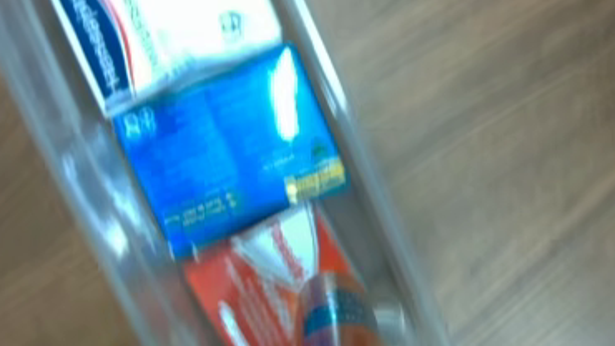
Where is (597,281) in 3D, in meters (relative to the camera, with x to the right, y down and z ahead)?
(0.198, 0.074, 0.344)

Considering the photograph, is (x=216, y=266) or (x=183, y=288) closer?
(x=216, y=266)

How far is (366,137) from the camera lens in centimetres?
34.5

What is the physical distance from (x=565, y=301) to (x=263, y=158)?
0.735 ft

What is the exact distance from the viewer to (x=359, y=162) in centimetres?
34.6

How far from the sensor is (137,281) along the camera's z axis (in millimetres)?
357

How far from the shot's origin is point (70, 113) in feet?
1.153

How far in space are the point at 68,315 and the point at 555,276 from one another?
323 mm

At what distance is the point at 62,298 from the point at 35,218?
5.3cm

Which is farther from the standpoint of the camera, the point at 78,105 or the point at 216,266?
the point at 78,105

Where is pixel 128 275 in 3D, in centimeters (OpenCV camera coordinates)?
(-11.4, 6.7, 35.7)

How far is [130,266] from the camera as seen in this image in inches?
14.02

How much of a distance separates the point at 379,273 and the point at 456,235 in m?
0.056

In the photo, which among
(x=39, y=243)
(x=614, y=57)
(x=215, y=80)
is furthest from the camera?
(x=39, y=243)

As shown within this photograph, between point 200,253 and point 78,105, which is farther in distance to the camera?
point 78,105

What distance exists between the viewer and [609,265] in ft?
1.124

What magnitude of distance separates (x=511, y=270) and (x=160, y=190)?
22.8cm

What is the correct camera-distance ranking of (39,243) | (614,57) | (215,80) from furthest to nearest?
1. (39,243)
2. (614,57)
3. (215,80)

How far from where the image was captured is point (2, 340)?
36.3 cm

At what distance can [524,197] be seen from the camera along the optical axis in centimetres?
34.3

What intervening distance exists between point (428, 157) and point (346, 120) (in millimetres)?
57

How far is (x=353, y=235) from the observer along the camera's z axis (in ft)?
1.145

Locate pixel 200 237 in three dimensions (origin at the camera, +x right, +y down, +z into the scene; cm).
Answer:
(-6.1, 3.8, 31.9)
